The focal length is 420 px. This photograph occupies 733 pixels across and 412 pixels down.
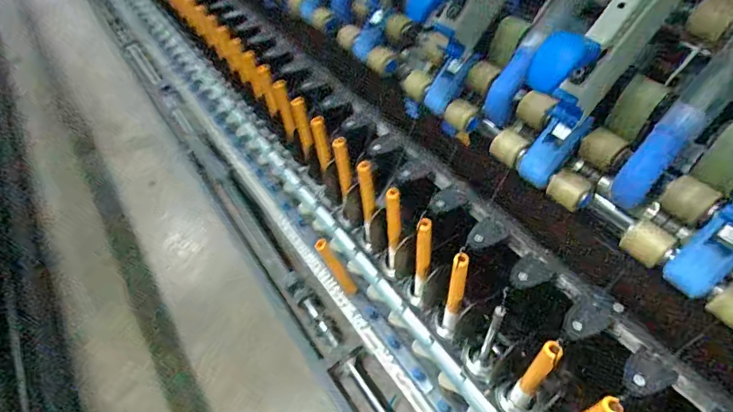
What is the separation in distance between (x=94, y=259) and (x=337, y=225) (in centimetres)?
115.3

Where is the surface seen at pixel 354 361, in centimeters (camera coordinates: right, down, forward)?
(-3.7, 48.4, 130.8)

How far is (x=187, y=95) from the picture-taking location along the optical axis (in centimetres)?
144.2

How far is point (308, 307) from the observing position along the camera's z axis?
1.430 m

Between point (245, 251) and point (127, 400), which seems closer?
point (127, 400)

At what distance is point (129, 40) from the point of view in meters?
2.257

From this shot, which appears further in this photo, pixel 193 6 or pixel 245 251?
pixel 245 251

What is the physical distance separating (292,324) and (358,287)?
67.6 cm

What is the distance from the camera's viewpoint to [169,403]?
1442mm

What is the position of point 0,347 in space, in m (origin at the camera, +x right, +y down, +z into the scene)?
(-0.788, 0.303, 0.906)

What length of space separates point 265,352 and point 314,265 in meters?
0.569

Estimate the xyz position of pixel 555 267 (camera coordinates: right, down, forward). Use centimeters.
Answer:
(21.7, 7.0, 48.5)

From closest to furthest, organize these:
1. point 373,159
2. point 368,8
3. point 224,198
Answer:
1. point 368,8
2. point 373,159
3. point 224,198

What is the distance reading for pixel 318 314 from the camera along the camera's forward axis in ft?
4.610

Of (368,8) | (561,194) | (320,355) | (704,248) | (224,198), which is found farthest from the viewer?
(224,198)

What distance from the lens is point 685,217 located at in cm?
31.5

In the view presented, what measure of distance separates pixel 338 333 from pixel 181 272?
2.371 ft

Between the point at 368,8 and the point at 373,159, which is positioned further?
the point at 373,159

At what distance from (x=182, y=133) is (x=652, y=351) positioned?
1799mm

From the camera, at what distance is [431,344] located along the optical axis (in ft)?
2.146

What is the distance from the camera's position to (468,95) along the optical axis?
1.471ft

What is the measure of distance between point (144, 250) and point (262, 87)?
1154 millimetres

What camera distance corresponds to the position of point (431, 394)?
0.732 meters
